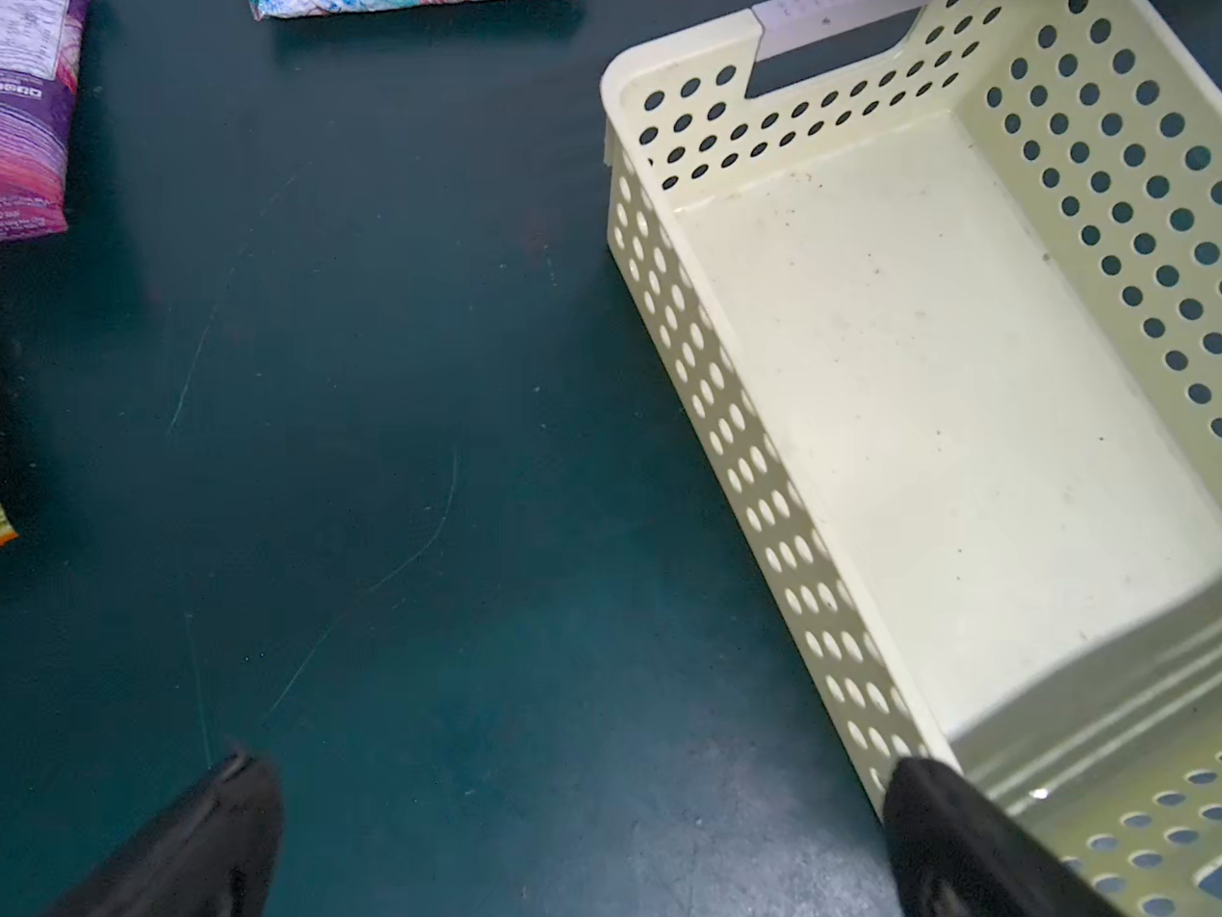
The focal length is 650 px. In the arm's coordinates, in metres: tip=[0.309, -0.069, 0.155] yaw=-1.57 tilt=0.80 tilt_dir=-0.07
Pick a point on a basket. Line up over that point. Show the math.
Basket: pixel (1168, 198)
Going straight down, the gripper lands at: (554, 717)
Gap right in the image ≈ 0.223 m
Gap up in the image ≈ 0.168 m
Image right, in the arm's axes = (cos(yaw), sin(yaw)) = (cos(-1.57), sin(-1.57)) = (0.001, -1.000)
Image up, in the arm's axes = (-sin(yaw), cos(yaw)) = (1.000, 0.001)
Move = gap right × image right + gap up × image up = 0.223 × (0.001, -1.000) + 0.168 × (1.000, 0.001) = (0.168, -0.223) m
Goal = tip + move = (0.309, -0.069) + (0.168, -0.223) = (0.477, -0.292) m
Length of the move = √(0.168² + (-0.223)²) = 0.279 m
Lined up already (within 0.02 m)? 0.279 ≥ 0.02, so no
